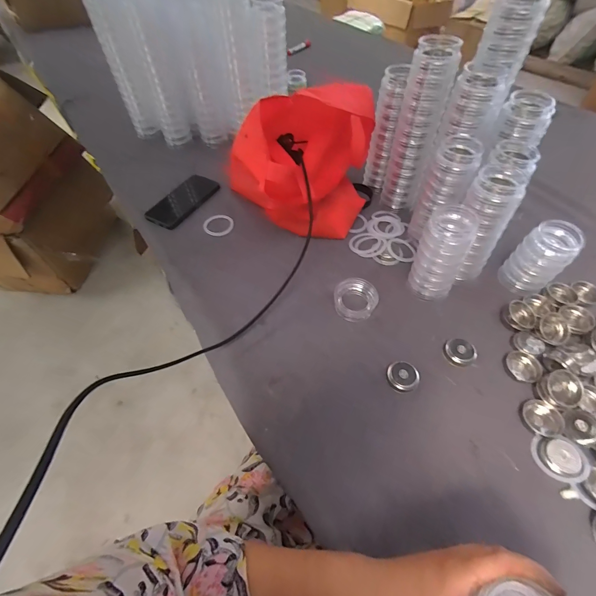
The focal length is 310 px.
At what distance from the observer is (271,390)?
1.443 ft

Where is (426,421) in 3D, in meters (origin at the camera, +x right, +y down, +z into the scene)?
(0.170, 0.164, 0.415)

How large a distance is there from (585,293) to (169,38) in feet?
3.055

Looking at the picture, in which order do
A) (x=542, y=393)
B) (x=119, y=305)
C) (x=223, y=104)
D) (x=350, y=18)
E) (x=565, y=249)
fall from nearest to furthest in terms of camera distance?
(x=542, y=393) → (x=565, y=249) → (x=223, y=104) → (x=119, y=305) → (x=350, y=18)

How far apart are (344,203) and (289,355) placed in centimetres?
31.9

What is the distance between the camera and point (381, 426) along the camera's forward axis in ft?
1.356

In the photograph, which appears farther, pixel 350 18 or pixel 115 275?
pixel 350 18

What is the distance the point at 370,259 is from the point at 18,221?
4.283 ft

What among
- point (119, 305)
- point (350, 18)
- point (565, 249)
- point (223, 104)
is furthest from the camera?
point (350, 18)

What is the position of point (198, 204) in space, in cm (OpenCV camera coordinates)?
(-21.9, -20.6, 68.6)

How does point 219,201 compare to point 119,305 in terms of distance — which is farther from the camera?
point 119,305

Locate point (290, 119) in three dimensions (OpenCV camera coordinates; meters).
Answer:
(-0.011, -0.260, 0.456)

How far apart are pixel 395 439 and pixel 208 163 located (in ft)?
2.676

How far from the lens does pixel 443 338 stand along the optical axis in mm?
479

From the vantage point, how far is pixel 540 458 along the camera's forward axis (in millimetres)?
387

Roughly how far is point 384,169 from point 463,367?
43.4 centimetres

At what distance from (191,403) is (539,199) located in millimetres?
1210

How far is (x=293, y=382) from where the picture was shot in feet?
1.458

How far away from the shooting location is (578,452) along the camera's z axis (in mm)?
378

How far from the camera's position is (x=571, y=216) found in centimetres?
68.9

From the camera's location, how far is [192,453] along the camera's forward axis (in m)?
1.110

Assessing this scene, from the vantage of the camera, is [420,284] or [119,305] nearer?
[420,284]

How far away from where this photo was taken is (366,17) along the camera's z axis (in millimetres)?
2135
